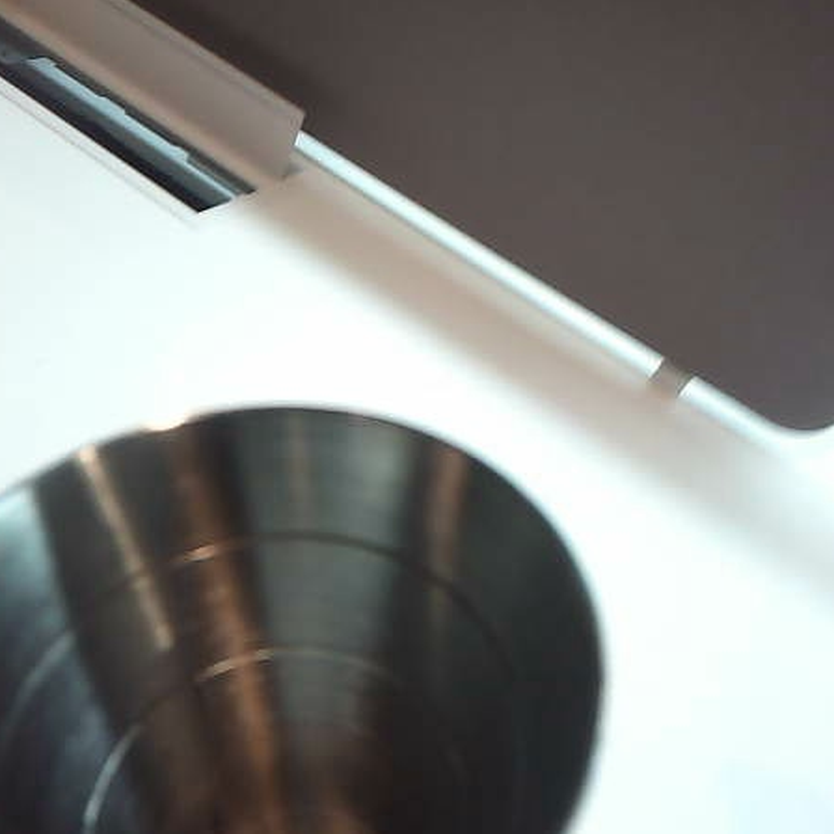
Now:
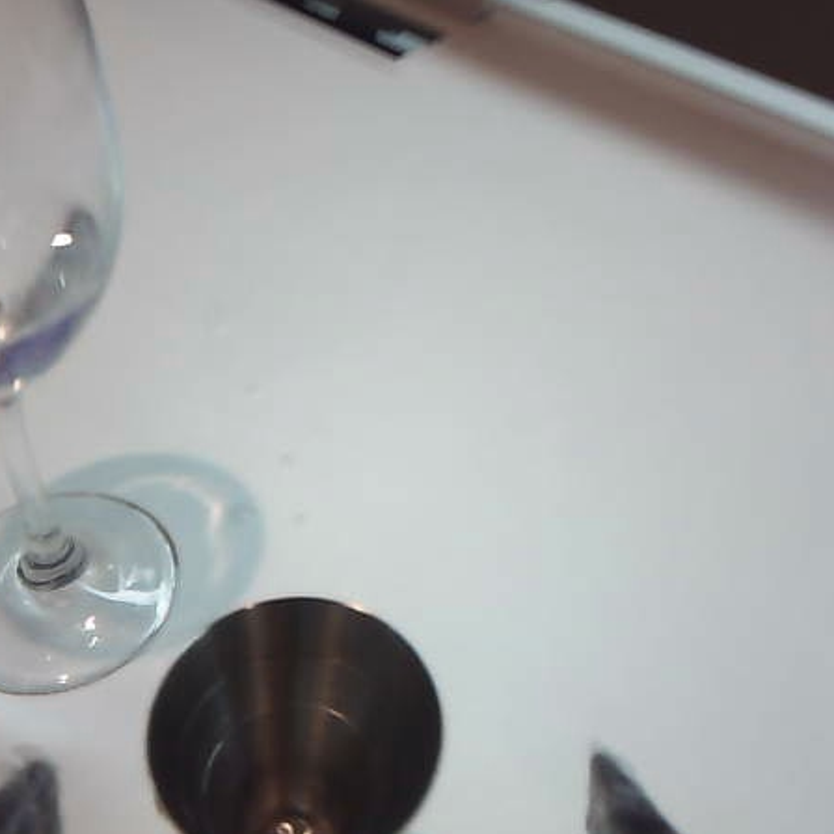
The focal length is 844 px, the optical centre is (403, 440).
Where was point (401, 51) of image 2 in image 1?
[205, 205]
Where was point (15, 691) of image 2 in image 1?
out of view
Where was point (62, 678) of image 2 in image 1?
out of view
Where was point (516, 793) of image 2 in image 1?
out of view
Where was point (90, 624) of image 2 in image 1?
out of view
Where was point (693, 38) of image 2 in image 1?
[478, 233]
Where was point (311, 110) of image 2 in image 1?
[107, 269]
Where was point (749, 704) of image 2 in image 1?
out of view
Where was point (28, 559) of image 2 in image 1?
out of view
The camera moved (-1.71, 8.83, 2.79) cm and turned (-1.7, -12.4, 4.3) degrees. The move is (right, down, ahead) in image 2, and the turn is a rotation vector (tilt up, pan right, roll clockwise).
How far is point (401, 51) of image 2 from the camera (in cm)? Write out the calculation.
Match in image 1: (205, 205)
Lens distortion: small
Without the rotation = (205, 205) rotated by (1.7, 12.4, -4.3) degrees = (373, 193)
Parallax in y = 193 - 51 = 142 px
Pixels from centre = 193 - 440 = -247 px
Depth = (focal length * move down - pixels from centre * move ahead) / parallax = (844 * 8.83 - (-247) * 2.79) / 142 = (7452.52 - (-689.13)) / 142 = 8141.65 / 142 = 57.3 cm
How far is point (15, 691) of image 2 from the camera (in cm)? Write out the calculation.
Match in image 1: out of view, so can't triangulate
Depth by eye: about 25.0 cm
